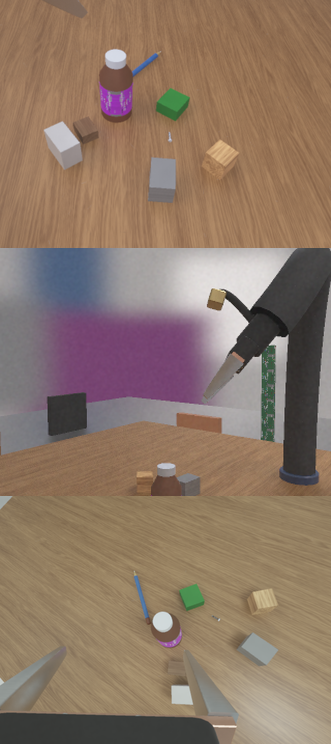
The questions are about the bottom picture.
the pen at pixel (142, 599) vs the block at pixel (181, 694), which is further away
a: the pen
b: the block
=> a
If you measured straight from the bottle at pixel (166, 630) to pixel (139, 523) with a ruler, what would you get?
a: 36.3 centimeters
b: 21.9 centimeters
c: 59.9 centimeters
=> a
Estimate the real-world distance between the block at pixel (181, 694) and the pen at pixel (142, 599).
a: 31.8 centimeters
b: 21.9 centimeters
c: 15.1 centimeters
d: 46.1 centimeters
=> b
Which sits further from the lens, the cube at pixel (262, 601) or the bottle at pixel (166, 630)?
a: the bottle
b: the cube
=> b
How far is it from the cube at pixel (262, 601) over to pixel (248, 733)?
a: 41.4 centimeters
b: 23.7 centimeters
=> b
